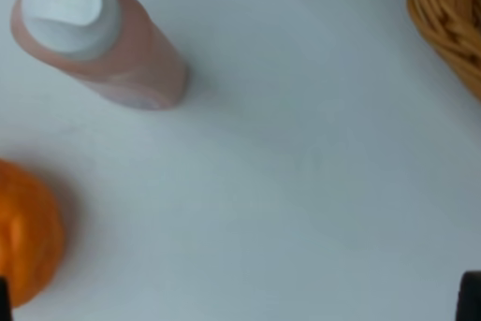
How far does the pink bottle sit to either side of the jaws? Measure in cm. Number only. Use signs: + is right. -> -3.9
Along the gripper's pointing direction, would the pink bottle lie beyond a 3 cm advance? Return a boolean. -> true
Looking through the gripper camera, what's the vertical distance between the gripper's aim line and the pink bottle? Measure in cm. Number only. Positive means up. -> 4.4
